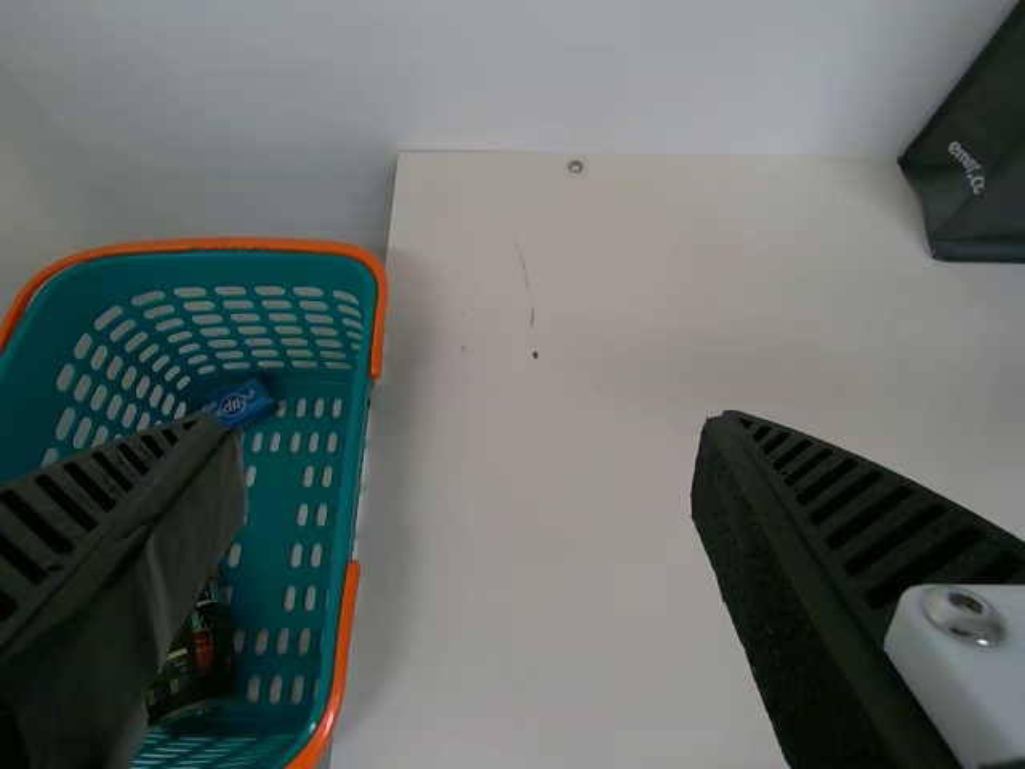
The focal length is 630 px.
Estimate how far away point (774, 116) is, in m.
0.563
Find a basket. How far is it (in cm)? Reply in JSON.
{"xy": [119, 337], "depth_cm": 52.7}
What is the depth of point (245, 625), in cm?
53.7
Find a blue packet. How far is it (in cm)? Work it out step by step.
Pixel: (241, 404)
Opposite edges: (230, 387), (246, 426)
Size in the image = √((246 − 230)² + (426 − 387)²) = 42 px
Real size ≈ 4.3 cm
Distance = focal length × real size ÷ size in the image = 630 × 4.3 ÷ 42 = 64.5 cm
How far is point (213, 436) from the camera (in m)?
0.105
